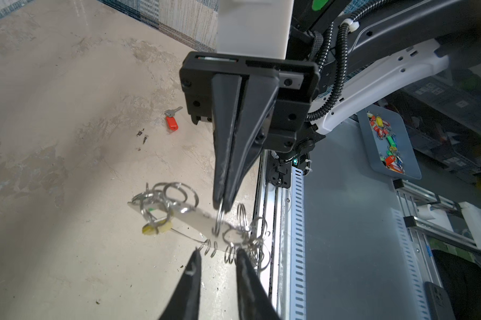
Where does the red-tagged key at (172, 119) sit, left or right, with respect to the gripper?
Left
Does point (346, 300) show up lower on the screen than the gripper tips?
Yes
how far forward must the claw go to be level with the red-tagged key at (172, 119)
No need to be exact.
~386 millimeters
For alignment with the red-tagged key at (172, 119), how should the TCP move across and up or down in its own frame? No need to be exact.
Left 112 millimeters, down 42 millimeters
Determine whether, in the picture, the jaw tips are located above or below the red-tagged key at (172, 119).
Below
